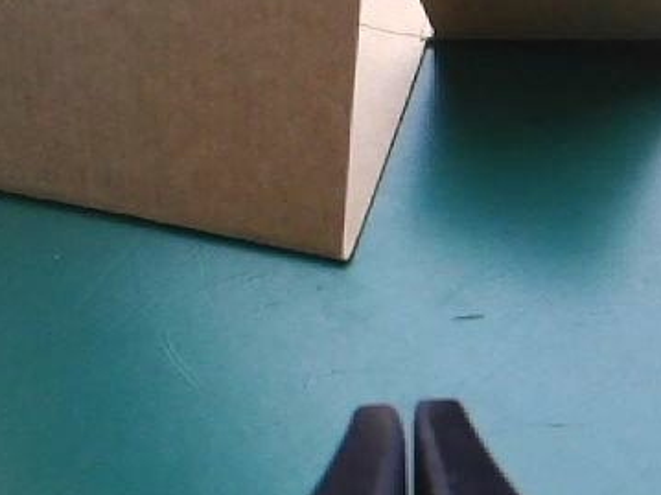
**Can the camera see the raised wall right now?**
Yep

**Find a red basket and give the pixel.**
Not in this picture

